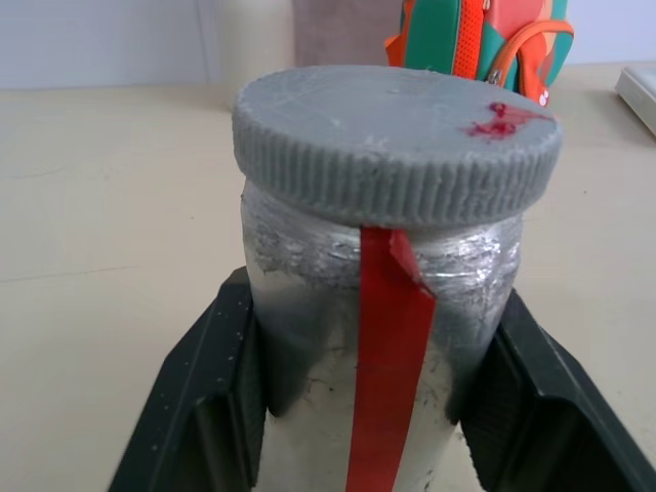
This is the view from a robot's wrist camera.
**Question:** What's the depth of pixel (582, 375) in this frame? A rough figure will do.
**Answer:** approximately 6 centimeters

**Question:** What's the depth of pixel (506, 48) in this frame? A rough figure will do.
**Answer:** approximately 32 centimeters

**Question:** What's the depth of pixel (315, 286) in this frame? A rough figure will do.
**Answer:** approximately 6 centimeters

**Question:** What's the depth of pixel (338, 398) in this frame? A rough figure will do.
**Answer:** approximately 6 centimeters

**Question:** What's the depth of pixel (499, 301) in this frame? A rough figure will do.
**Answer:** approximately 6 centimeters

